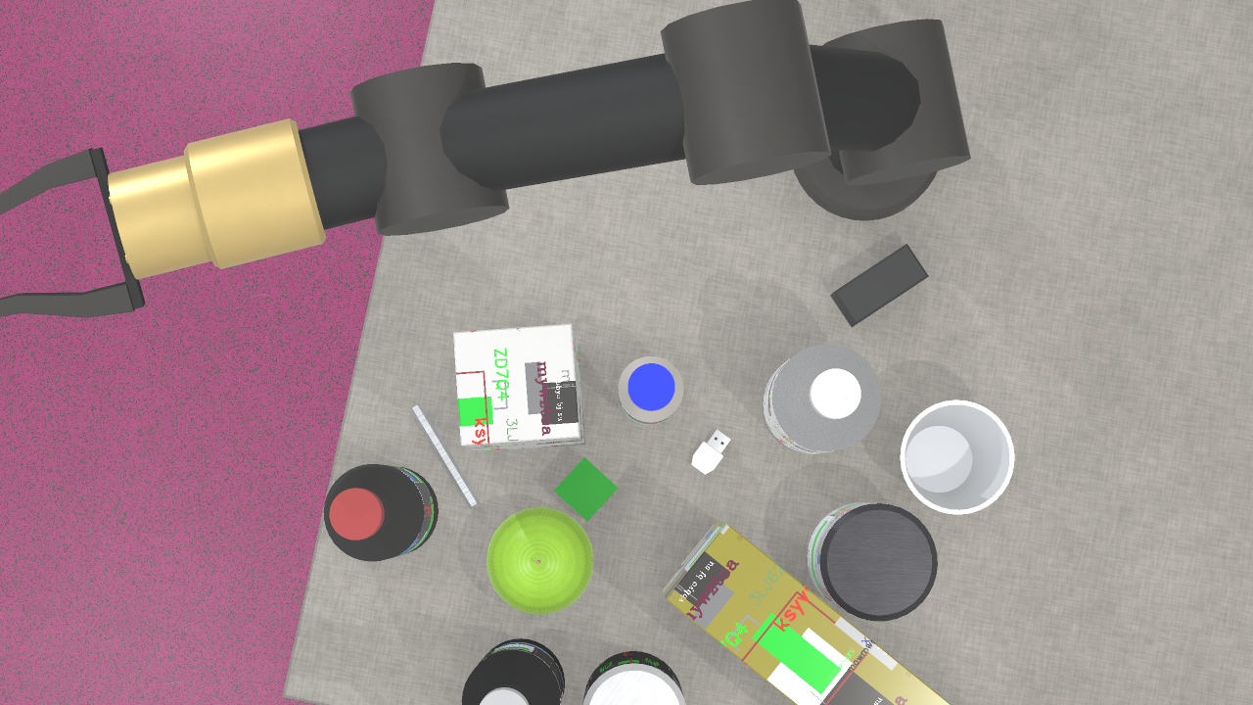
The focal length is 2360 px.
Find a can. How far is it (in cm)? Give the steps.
Position in the image: (872, 560)
Opposite edges: (814, 530), (930, 588)
Size in pixels = √((930 − 814)² + (588 − 530)²) = 130 px
True size ≈ 8.7 cm
Distance = focal length × true size ÷ size in pixels = 2360 × 8.7 ÷ 130 = 157.9 cm
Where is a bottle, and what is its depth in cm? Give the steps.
Position in the image: (380, 512)
Opposite edges: (381, 464), (381, 560)
Size in pixels = 560 − 464 = 96 px
True size ≈ 5.8 cm
Distance = focal length × true size ÷ size in pixels = 2360 × 5.8 ÷ 96 = 142.6 cm
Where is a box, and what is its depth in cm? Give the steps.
Position in the image: (519, 388)
Opposite edges: (457, 392), (580, 383)
Size in pixels = √((580 − 457)² + (392 − 383)²) = 123 px
True size ≈ 7.2 cm
Distance = focal length × true size ÷ size in pixels = 2360 × 7.2 ÷ 123 = 138.1 cm
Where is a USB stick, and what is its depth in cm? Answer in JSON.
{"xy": [710, 452], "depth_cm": 158.5}
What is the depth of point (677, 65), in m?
1.254
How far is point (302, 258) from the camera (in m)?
2.257
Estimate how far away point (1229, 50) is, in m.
1.609
